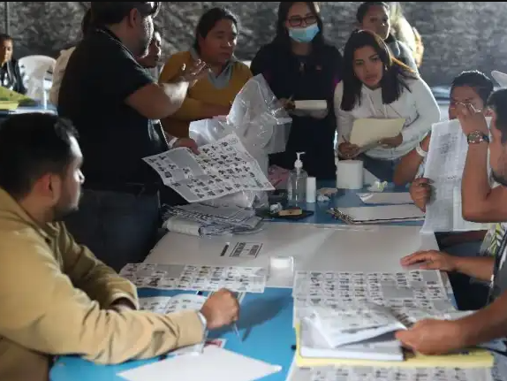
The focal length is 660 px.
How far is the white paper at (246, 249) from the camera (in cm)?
173.4
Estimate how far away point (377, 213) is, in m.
2.082
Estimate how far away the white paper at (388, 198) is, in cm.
227.3
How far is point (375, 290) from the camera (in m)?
1.407
